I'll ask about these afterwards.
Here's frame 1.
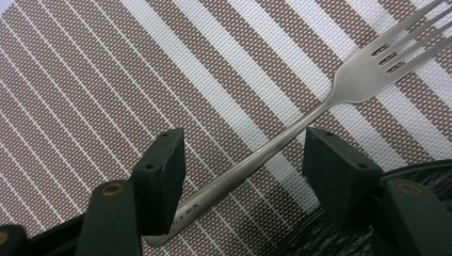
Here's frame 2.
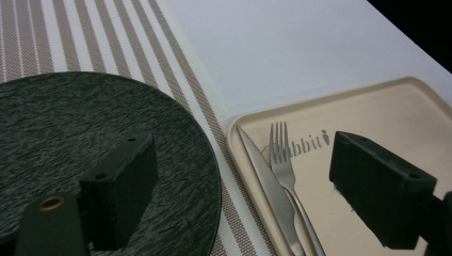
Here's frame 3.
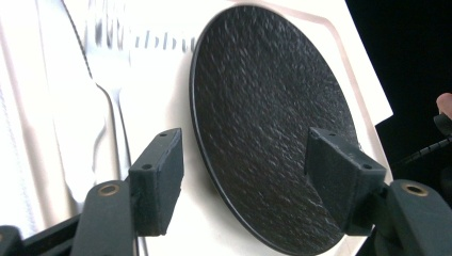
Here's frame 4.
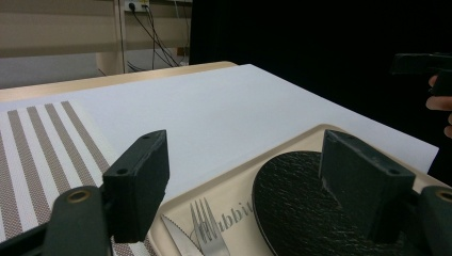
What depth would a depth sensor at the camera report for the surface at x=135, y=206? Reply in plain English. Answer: The surface at x=135, y=206 sits 2.7 inches from the camera.
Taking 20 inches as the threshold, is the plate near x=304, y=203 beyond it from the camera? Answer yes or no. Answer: No.
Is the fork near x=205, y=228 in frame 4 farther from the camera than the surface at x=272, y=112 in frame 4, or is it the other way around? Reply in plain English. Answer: Depth comparison of the fork near x=205, y=228 in frame 4 and the surface at x=272, y=112 in frame 4: the farther is the surface at x=272, y=112 in frame 4.
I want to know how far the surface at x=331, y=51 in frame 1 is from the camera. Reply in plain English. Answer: The surface at x=331, y=51 in frame 1 sits 4.9 inches from the camera.
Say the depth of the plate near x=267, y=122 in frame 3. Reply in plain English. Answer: The plate near x=267, y=122 in frame 3 has a depth from the camera of 7.6 inches.
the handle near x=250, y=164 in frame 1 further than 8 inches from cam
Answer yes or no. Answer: No.
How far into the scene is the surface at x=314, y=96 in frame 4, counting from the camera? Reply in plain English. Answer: The surface at x=314, y=96 in frame 4 appears at a camera distance of 23.2 inches.
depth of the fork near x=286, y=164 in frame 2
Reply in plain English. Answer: From the lens, the fork near x=286, y=164 in frame 2 is about 9.2 inches away.
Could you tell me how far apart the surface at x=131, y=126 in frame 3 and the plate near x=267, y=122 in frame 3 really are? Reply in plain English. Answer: From the surface at x=131, y=126 in frame 3 to the plate near x=267, y=122 in frame 3 it is 4.2 inches.
